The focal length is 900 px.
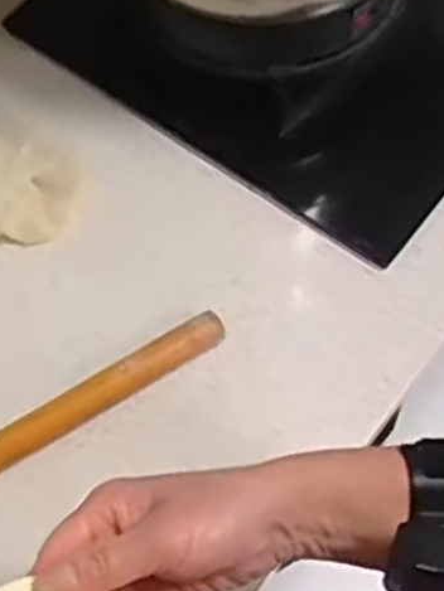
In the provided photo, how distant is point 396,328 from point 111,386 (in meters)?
0.236

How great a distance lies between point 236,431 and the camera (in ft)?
2.304

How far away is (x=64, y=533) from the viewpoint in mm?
422

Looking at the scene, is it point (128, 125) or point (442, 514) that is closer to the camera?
point (442, 514)

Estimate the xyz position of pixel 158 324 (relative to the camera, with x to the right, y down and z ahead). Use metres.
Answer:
(-0.053, 0.024, 0.742)

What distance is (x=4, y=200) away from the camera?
76.1 centimetres

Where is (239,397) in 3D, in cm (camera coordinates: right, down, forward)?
(1.3, 8.1, 71.0)

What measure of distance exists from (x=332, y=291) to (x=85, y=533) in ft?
1.263

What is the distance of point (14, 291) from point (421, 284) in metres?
0.338

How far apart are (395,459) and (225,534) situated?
9.5cm

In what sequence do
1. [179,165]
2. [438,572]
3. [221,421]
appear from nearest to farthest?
1. [438,572]
2. [221,421]
3. [179,165]

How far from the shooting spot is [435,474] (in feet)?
1.445

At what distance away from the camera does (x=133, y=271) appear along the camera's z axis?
2.497ft

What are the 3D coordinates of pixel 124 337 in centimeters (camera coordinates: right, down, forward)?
(-8.1, 3.4, 73.5)

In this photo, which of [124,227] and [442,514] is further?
[124,227]

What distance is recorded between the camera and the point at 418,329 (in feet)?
2.419

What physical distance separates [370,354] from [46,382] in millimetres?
262

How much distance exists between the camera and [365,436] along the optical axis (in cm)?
70.3

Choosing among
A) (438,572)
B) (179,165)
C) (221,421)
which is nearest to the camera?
(438,572)

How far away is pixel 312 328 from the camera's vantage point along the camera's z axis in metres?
0.738

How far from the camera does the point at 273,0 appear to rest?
2.438ft

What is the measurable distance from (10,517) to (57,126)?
0.365 m
